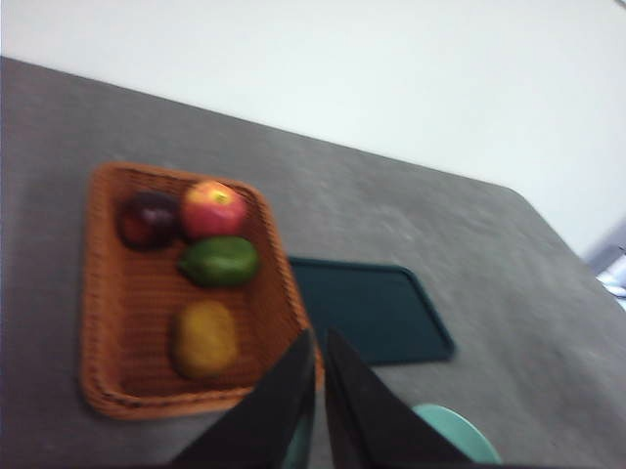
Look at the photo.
For the plate at (370, 311) to get to the yellow-brown fruit, it must be dragged across the image to the left.
versus the plate at (370, 311), the yellow-brown fruit in camera depth: closer
